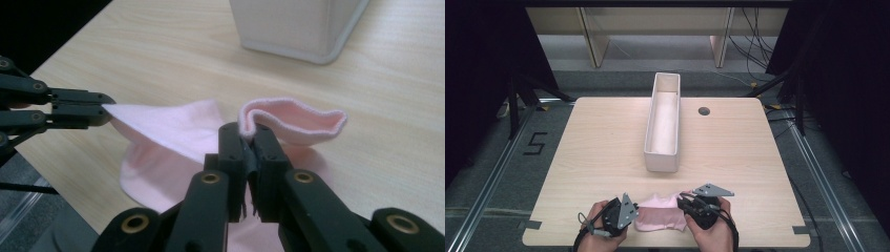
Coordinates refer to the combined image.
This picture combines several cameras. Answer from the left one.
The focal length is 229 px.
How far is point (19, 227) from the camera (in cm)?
103.3
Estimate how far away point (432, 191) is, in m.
0.141
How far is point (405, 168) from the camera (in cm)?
15.2
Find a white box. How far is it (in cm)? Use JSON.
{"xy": [299, 26], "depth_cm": 19.8}
